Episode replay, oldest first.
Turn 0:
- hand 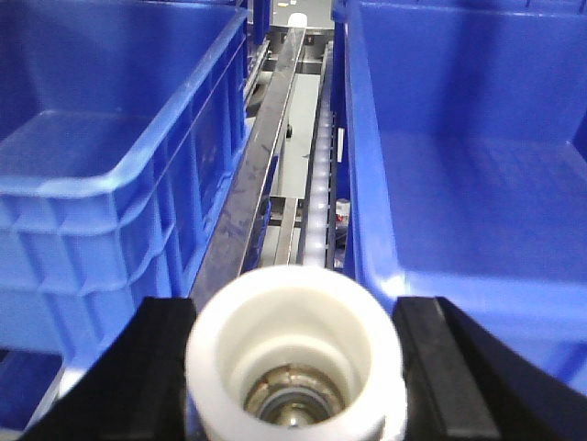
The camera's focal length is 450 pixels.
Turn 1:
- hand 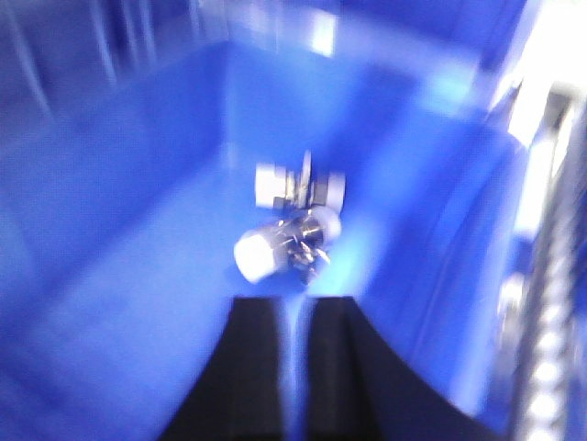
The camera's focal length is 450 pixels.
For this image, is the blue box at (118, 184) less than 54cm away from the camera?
yes
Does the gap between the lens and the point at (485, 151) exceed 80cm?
no
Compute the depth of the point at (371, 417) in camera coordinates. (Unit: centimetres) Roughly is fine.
around 7cm
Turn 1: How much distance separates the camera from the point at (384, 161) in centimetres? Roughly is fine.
around 48cm
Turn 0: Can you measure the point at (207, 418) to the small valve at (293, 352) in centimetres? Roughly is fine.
around 3cm
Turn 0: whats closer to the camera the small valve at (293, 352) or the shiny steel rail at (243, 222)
the small valve
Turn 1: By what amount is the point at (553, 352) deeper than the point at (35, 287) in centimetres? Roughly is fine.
around 7cm
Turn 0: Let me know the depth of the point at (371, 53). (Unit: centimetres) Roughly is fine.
around 60cm
